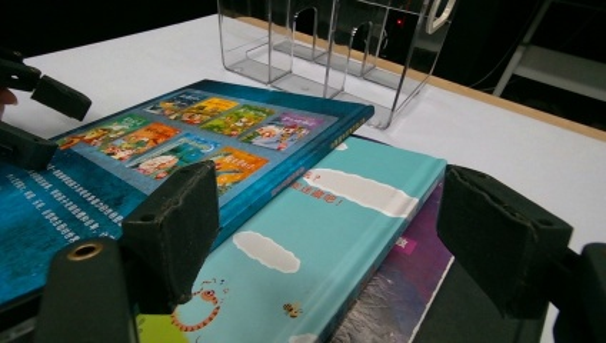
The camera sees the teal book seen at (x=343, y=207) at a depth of 6 inches.
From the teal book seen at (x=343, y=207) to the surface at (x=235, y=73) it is 12 inches.
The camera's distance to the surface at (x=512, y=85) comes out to 68 inches.
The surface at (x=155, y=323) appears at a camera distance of 5 inches.
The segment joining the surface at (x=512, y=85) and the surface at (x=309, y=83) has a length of 72 inches.
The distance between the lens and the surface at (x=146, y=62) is 16 inches.
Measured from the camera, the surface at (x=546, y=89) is 67 inches away.
